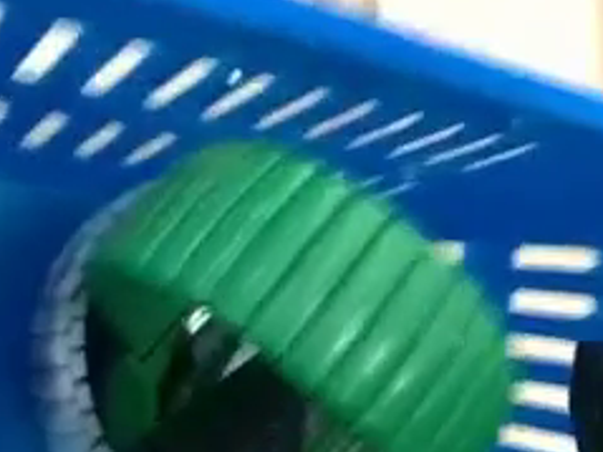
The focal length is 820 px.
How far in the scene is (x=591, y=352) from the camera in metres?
0.10

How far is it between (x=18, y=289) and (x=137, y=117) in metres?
0.04

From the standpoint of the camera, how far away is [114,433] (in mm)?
100

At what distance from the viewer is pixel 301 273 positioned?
73mm

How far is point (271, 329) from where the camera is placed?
0.230 feet

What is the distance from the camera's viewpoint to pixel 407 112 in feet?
0.32

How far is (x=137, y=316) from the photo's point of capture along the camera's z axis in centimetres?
8.6

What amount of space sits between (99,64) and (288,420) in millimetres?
41

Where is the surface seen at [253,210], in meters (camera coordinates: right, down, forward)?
(-0.004, -0.001, 0.075)

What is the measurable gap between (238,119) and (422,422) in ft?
0.14

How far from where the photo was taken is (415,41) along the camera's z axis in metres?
0.09

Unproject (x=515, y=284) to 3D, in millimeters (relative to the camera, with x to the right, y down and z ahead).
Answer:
(32, 9, 120)

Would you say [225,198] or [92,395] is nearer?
[225,198]

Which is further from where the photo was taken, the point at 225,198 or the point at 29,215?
the point at 29,215

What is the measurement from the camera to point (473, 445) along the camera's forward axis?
80 mm

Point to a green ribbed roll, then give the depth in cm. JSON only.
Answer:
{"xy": [301, 332], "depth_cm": 7.1}

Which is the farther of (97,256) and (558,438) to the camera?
(558,438)

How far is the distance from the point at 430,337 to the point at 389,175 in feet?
0.15
